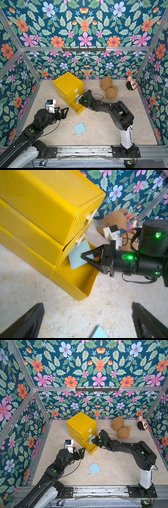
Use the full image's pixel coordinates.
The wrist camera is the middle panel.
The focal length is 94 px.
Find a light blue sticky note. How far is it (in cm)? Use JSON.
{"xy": [77, 255], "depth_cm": 28.3}
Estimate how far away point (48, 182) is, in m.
0.150
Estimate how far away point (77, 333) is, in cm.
24.5
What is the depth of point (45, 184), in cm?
14.3
